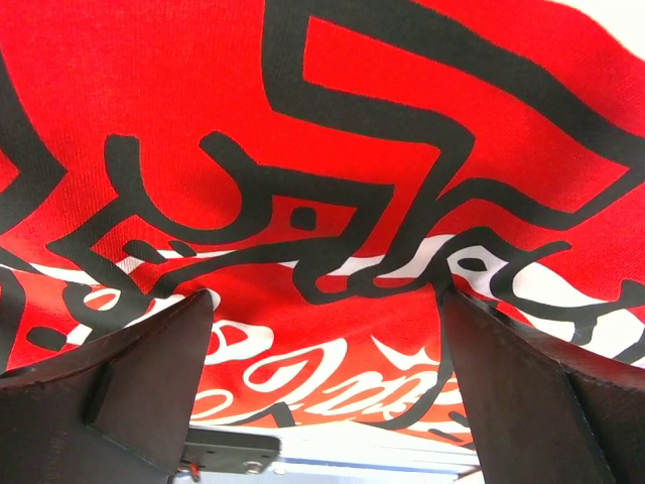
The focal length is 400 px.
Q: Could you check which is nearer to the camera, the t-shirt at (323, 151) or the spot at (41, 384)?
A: the spot at (41, 384)
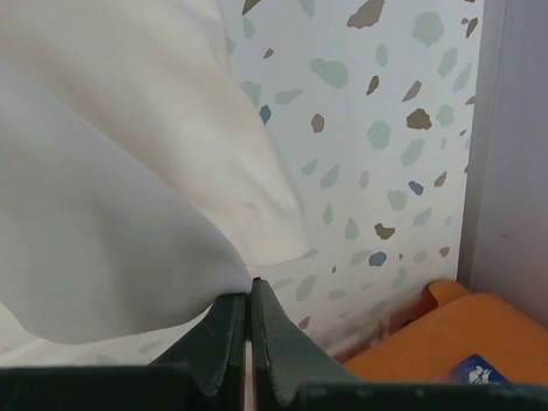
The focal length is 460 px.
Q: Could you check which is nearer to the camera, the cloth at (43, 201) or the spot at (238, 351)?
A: the spot at (238, 351)
